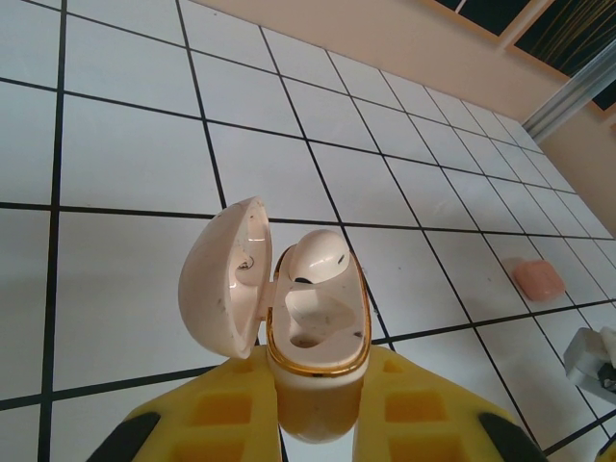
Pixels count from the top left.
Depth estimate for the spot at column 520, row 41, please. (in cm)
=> 61.2
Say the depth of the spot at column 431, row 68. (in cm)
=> 60.2
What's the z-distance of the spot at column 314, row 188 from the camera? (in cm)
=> 32.8
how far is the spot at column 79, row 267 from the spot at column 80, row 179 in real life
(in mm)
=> 60
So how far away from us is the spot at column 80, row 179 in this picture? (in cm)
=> 22.5
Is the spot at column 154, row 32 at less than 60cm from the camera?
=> Yes.
